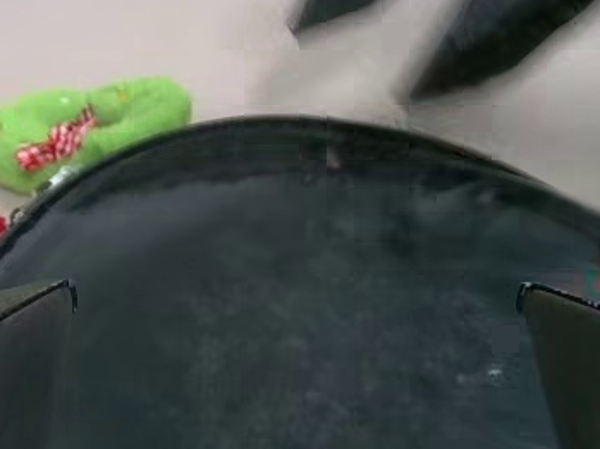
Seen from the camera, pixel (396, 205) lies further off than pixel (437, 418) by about 5.8 centimetres.
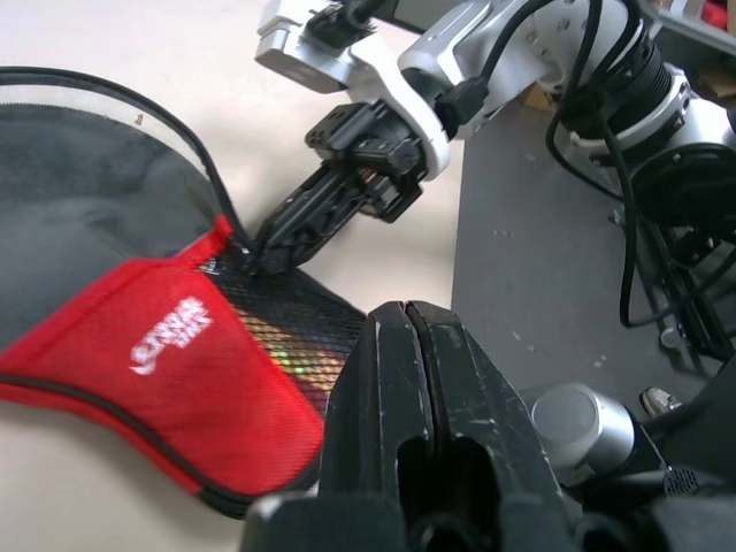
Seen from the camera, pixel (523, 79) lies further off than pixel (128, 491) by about 9.7 centimetres.
